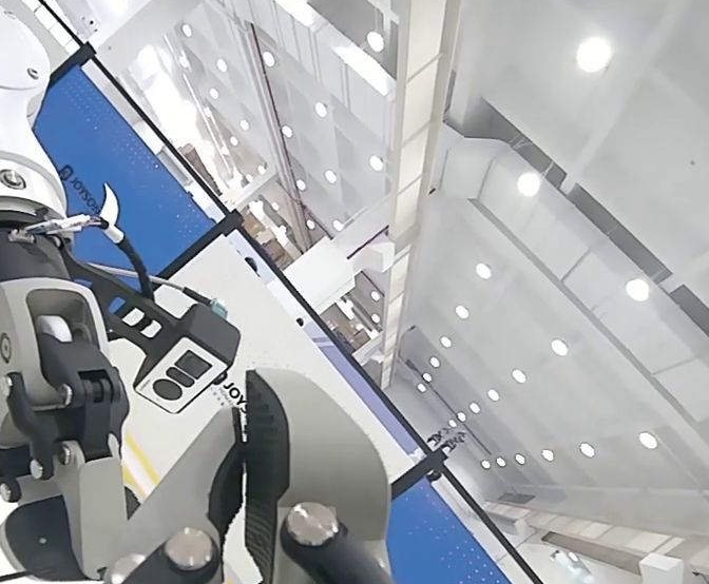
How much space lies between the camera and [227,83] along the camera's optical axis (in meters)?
6.48

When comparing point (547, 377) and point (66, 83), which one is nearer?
point (66, 83)

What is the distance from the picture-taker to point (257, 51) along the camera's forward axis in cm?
613.4

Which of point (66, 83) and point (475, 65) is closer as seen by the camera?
point (66, 83)

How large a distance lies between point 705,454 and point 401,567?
5112mm

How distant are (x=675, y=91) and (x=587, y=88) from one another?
640mm

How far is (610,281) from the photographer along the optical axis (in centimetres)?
527.3

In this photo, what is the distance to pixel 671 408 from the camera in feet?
18.28

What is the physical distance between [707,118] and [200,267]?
11.854ft

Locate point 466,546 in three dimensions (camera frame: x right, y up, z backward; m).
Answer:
(0.398, -0.904, -1.807)

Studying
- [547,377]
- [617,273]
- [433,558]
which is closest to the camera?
[433,558]

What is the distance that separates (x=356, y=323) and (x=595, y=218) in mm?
3047

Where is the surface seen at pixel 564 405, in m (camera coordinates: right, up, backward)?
(2.620, -1.466, -6.869)

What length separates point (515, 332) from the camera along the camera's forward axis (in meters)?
6.73

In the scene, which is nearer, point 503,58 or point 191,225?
point 191,225

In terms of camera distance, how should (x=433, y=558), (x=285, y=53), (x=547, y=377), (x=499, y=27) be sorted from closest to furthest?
(x=433, y=558)
(x=499, y=27)
(x=285, y=53)
(x=547, y=377)

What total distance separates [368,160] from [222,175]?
1.78 meters

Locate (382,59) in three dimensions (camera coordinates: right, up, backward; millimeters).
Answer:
(229, 2159, -5326)

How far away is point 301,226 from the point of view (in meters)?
6.81

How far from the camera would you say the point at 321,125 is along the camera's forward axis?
633.7cm

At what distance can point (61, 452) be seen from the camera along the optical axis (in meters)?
0.19

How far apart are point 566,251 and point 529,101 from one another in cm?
146.4

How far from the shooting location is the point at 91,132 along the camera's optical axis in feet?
6.28
